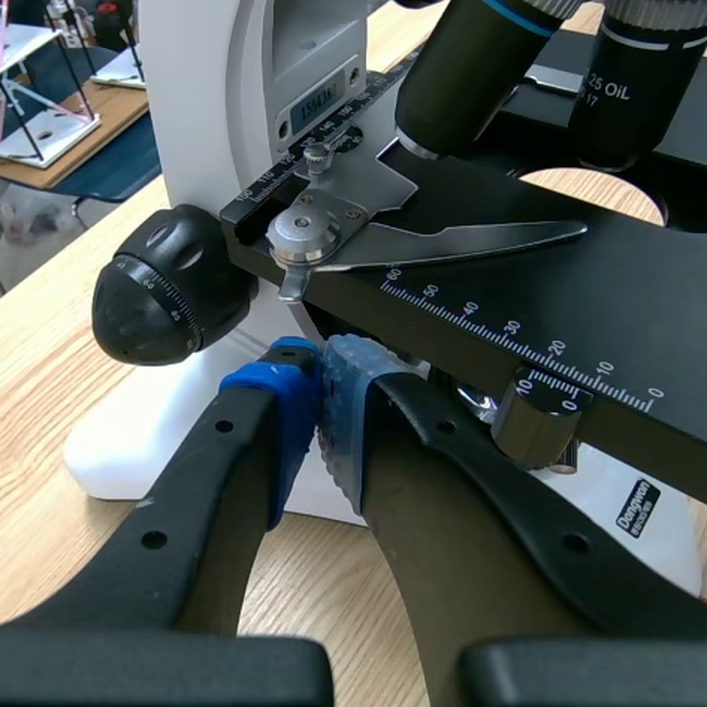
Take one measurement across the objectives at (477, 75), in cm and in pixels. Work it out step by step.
True span ~ 2.1 cm
Edge pixels: (428, 39), (508, 97)
Span in pixels = sqrt((508 - 428)**2 + (97 - 39)**2) = 99 px
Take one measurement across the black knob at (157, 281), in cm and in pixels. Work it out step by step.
True span ~ 4.9 cm
Edge pixels: (128, 236), (201, 348)
Span in pixels = sqrt((201 - 128)**2 + (348 - 236)**2) = 134 px
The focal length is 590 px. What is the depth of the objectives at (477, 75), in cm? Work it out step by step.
Depth = focal length * true span / span in pixels = 590 * 2.1 / 99 = 12.5 cm
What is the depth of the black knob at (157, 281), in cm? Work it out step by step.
Depth = focal length * true span / span in pixels = 590 * 4.9 / 134 = 21.6 cm
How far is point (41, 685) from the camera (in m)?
0.043
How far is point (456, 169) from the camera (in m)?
0.160
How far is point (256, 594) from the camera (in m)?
0.281
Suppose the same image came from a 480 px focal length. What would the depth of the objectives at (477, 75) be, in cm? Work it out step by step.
Depth = focal length * true span / span in pixels = 480 * 2.1 / 99 = 10.2 cm
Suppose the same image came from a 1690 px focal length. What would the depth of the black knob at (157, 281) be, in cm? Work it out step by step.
Depth = focal length * true span / span in pixels = 1690 * 4.9 / 134 = 61.8 cm
